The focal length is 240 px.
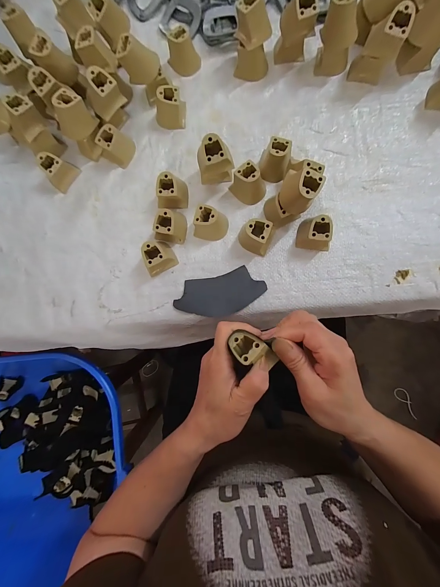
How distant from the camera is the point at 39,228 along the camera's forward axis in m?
0.35

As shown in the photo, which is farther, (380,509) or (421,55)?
(421,55)

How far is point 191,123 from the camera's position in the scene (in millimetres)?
356

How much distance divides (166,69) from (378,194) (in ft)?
1.21

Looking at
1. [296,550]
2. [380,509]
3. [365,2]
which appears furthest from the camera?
[365,2]

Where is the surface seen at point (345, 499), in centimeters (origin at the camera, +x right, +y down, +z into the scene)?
(11.5, 18.9, 21.7)

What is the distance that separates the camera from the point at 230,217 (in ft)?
1.11

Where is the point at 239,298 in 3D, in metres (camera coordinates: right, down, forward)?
(0.027, 0.007, 0.327)

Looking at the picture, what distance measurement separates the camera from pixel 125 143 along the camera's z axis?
0.34 metres

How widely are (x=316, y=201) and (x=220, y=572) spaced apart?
393mm

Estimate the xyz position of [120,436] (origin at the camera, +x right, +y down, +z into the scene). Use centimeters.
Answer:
(-17.8, 25.6, 42.4)

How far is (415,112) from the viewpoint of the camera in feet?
1.09

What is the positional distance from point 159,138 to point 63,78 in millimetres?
148

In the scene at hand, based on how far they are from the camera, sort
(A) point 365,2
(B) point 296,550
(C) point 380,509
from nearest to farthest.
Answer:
(B) point 296,550, (C) point 380,509, (A) point 365,2

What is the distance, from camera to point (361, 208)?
1.067ft

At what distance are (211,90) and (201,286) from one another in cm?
29.9

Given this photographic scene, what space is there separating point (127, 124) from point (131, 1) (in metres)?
0.21

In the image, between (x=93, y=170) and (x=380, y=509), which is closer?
(x=380, y=509)

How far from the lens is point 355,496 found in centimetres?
22.2

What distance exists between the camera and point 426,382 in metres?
0.97

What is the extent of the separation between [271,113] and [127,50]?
0.20 meters

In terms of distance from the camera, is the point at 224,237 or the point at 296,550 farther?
the point at 224,237

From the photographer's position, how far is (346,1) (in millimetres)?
283
